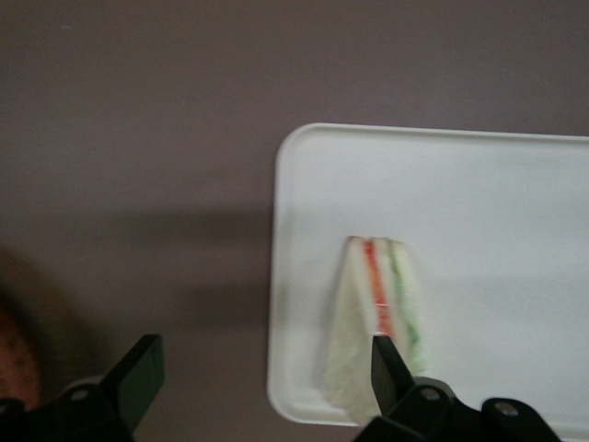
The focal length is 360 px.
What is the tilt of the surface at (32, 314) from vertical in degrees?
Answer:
Roughly 89°.
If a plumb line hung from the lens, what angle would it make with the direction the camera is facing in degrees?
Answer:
Roughly 8°.
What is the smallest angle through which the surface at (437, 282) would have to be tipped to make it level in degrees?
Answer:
Roughly 0°.
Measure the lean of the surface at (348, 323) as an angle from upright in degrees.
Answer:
Roughly 65°.
